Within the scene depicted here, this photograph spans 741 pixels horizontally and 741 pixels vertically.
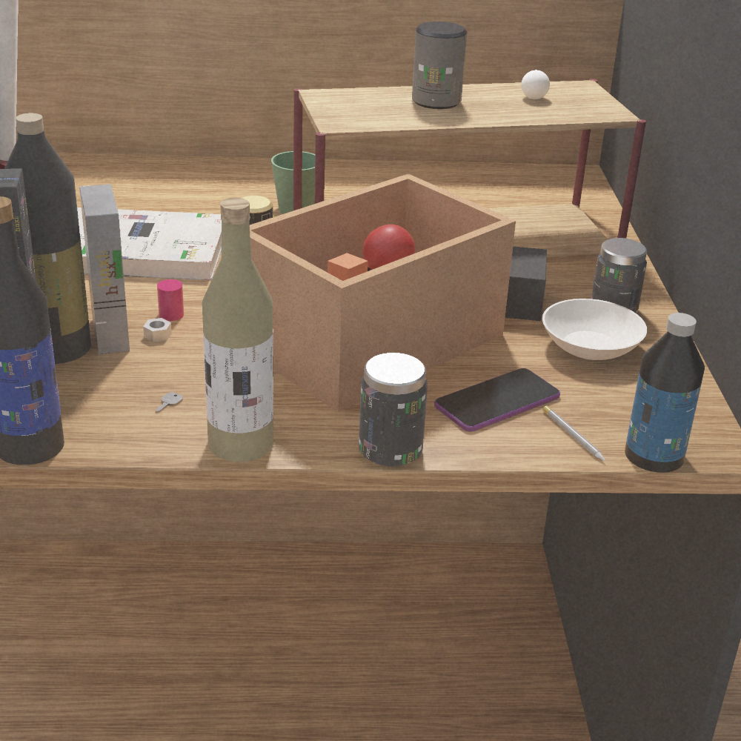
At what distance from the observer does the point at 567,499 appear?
2.365 metres

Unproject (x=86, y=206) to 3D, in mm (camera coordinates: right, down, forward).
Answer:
(-349, -202, 1430)

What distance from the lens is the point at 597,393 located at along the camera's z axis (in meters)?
1.476

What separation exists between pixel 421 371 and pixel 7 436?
0.463 meters

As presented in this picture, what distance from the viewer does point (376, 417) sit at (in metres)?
1.290

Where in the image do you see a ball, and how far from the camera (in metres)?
(535, 84), 1.730 metres

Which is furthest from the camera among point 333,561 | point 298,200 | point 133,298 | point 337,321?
point 333,561

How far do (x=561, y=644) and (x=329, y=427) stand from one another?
1.164 m

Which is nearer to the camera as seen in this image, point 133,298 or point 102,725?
point 133,298

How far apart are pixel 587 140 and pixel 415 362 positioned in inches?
29.96

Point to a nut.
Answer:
[157, 330]

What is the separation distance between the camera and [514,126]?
165.7 cm

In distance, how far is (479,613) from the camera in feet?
7.929

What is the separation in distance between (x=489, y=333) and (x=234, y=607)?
3.576 feet

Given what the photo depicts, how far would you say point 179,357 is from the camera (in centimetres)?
151.0

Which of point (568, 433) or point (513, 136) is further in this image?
point (513, 136)

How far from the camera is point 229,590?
244.7 cm

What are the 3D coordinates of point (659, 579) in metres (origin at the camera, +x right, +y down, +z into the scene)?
(0.432, 0.314, 1.742)

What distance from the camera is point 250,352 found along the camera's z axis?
1250 millimetres
